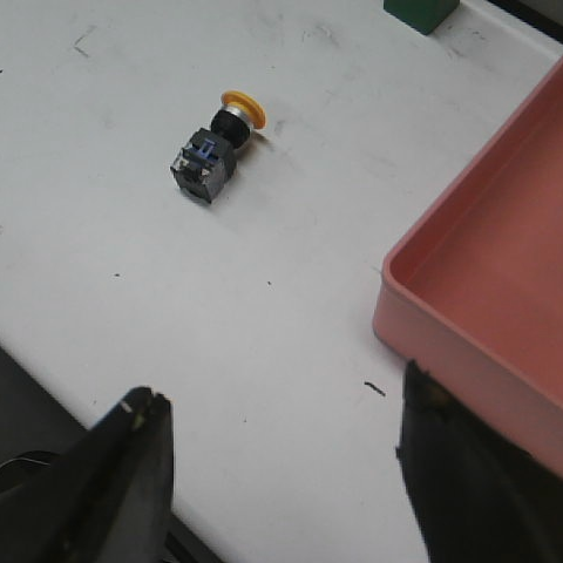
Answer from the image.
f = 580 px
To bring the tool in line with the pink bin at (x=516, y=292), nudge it right.
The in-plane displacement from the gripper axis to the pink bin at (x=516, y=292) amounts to 0.163 m right and 0.085 m down.
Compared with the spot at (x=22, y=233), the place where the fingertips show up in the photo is lower.
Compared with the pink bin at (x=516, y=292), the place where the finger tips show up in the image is lower.
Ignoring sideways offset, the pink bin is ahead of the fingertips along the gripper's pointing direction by 0.271 m.
